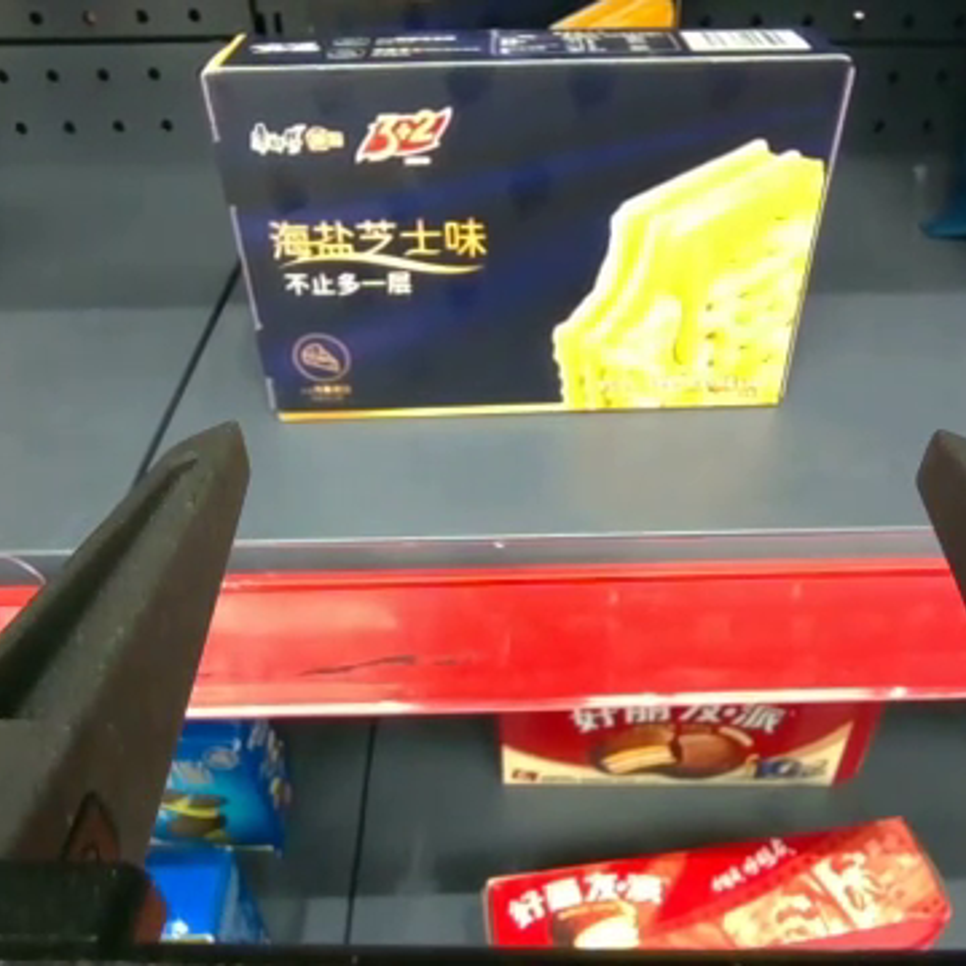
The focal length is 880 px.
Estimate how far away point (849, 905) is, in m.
0.58
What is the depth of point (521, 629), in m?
0.29
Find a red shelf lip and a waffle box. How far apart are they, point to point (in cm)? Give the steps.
Red shelf lip: pixel (481, 639), depth ≈ 29.7 cm
Waffle box: pixel (527, 197), depth ≈ 30.1 cm
Difference across the image ≈ 15.2 cm
Depth difference = 30.1 - 29.7 = 0.4 cm
Distance = √(difference across the image² + depth difference²) = √(15.2² + 0.4²) = 15.2 cm
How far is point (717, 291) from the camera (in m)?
0.33
